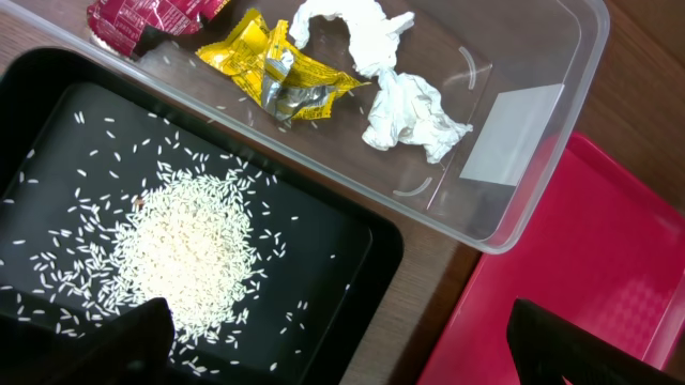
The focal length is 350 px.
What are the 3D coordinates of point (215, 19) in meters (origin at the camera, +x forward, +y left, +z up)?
(0.245, 0.091, 0.124)

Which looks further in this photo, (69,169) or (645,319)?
(645,319)

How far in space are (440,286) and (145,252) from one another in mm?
250

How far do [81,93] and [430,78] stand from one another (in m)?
0.263

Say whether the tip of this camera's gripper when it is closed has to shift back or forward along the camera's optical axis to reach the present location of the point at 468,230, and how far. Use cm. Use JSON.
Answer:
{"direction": "forward", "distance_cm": 15.0}

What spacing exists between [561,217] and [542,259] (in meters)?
0.048

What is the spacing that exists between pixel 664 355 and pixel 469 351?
0.272 metres

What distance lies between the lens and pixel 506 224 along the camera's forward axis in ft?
0.731

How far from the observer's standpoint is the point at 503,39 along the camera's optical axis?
0.939ft

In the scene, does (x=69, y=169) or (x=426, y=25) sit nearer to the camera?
(x=69, y=169)

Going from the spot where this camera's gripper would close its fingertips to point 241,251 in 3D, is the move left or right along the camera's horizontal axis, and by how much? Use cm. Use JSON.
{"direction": "left", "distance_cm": 7.8}

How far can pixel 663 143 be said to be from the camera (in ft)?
1.298

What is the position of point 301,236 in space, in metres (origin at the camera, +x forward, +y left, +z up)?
(0.280, 0.034, -0.035)

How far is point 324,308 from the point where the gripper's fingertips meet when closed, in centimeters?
20.6

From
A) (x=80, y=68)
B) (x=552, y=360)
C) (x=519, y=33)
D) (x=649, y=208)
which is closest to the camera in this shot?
(x=552, y=360)

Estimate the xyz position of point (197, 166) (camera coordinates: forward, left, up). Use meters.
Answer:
(0.253, 0.107, 0.020)

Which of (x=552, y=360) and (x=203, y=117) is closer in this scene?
(x=552, y=360)

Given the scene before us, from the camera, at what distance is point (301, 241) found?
0.920ft

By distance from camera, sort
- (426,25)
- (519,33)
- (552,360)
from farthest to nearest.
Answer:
(426,25) > (519,33) > (552,360)

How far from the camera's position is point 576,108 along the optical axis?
0.233 m

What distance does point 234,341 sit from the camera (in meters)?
0.272

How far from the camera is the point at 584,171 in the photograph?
36.1 cm

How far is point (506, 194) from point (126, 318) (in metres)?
0.228

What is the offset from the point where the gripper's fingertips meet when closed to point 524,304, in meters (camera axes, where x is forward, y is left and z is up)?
(-0.006, -0.048, 0.005)

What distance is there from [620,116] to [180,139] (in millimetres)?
438

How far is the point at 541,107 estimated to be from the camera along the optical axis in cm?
24.9

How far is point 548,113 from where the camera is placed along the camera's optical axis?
0.241 m
